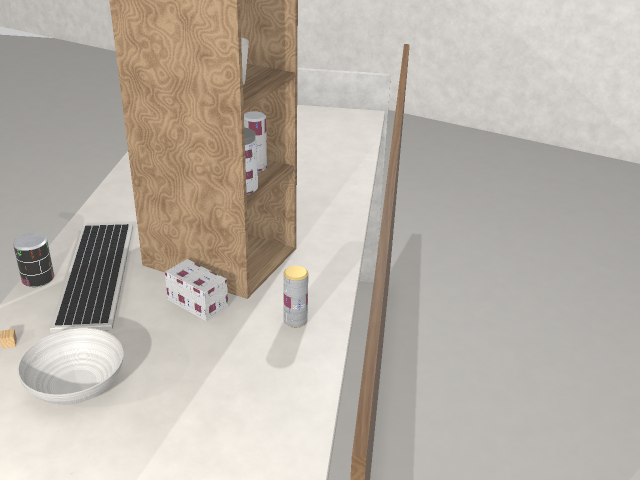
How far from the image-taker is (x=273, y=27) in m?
1.621

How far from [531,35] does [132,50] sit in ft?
10.175

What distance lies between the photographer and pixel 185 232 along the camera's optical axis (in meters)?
1.707

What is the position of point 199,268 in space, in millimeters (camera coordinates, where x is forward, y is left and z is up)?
(1682, 272, -64)

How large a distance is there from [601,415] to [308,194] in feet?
4.117

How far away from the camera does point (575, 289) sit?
3105 mm

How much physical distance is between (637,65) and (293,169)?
112.64 inches

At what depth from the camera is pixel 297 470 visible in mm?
1299

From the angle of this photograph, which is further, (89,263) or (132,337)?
(89,263)

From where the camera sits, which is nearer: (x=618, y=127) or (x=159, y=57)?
(x=159, y=57)

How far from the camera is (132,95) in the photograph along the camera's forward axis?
1582mm

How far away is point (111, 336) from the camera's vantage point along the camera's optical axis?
1498 millimetres

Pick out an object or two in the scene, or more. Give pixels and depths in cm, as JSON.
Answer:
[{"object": "box", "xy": [196, 289], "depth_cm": 161.8}, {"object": "can", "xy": [33, 259], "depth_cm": 169.8}]

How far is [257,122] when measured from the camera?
1668 millimetres

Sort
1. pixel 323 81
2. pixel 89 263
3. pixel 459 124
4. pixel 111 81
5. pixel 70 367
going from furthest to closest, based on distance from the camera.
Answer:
pixel 111 81, pixel 459 124, pixel 323 81, pixel 89 263, pixel 70 367

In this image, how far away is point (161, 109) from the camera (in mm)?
1565

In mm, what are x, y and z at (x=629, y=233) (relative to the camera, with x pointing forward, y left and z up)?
(3503, -1456, 31)

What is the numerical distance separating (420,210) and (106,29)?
3171 millimetres
